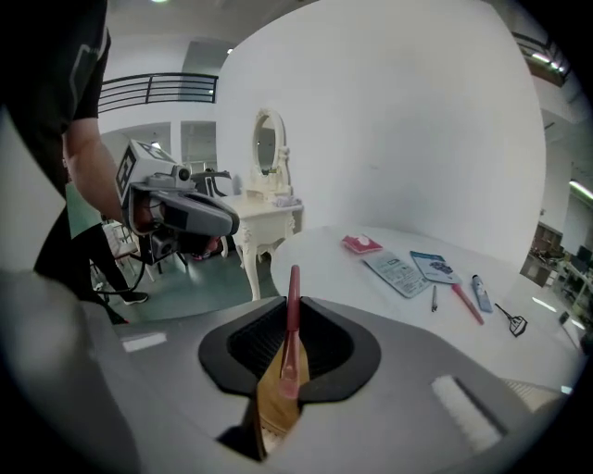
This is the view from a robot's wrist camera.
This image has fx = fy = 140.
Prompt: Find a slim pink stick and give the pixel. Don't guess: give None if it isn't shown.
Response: (293, 318)

